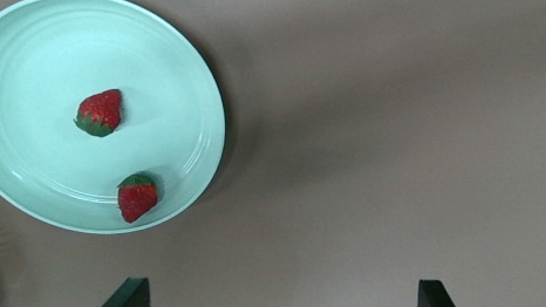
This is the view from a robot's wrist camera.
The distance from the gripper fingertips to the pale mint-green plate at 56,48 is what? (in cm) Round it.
28 centimetres

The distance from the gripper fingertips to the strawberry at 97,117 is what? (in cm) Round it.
24 centimetres

